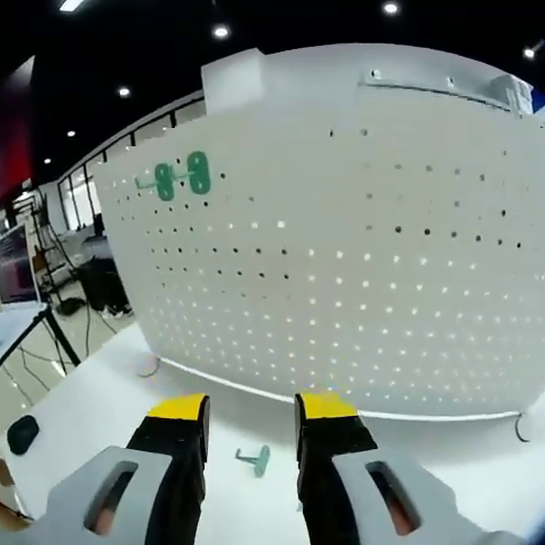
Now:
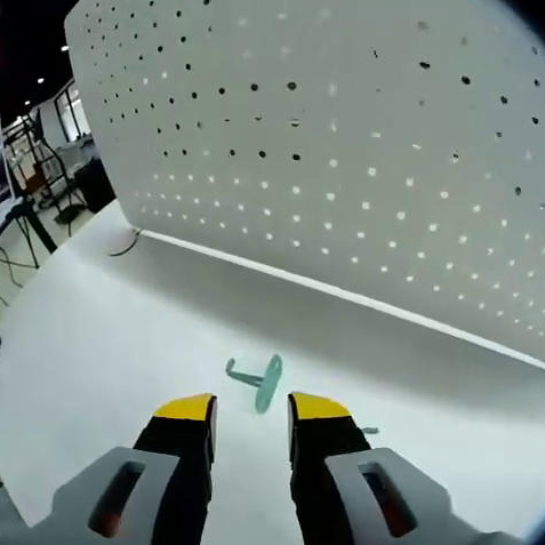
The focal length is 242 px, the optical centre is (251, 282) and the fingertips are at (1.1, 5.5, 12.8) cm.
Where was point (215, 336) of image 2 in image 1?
[226, 435]
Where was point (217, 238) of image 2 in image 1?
[227, 368]
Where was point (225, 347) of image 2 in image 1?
[234, 442]
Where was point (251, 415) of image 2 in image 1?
[250, 479]
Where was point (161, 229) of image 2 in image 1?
[179, 358]
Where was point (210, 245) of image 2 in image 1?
[221, 375]
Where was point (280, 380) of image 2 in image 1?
[270, 459]
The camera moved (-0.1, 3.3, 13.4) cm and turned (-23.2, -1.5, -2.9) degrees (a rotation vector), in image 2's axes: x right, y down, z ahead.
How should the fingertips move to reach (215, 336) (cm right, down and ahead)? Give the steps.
In image 1: (226, 435)
Lens distortion: too large to triangulate
Depth ≈ 20.9 cm
Right of the camera = (x - centre x) * depth / focal length = (215 - 251) * 20.9 / 242 = -3.1 cm
Down from the camera = (y - centre y) * depth / focal length = (336 - 282) * 20.9 / 242 = 4.7 cm
Offset = (right, down, depth) - fingertips = (-3.1, 4.7, 20.9) - (1.1, 5.5, 12.8) = (-4.2, -0.8, 8.1) cm
Between the fingers? no
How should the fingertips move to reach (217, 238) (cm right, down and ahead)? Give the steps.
In image 1: (227, 368)
Lens distortion: too large to triangulate
Depth ≈ 25.3 cm
Right of the camera ≈ -3.6 cm
Down from the camera ≈ -4.8 cm
Offset = (right, down, depth) - fingertips = (-3.6, -4.8, 25.3) - (1.1, 5.5, 12.8) = (-4.7, -10.3, 12.5) cm
Between the fingers? no
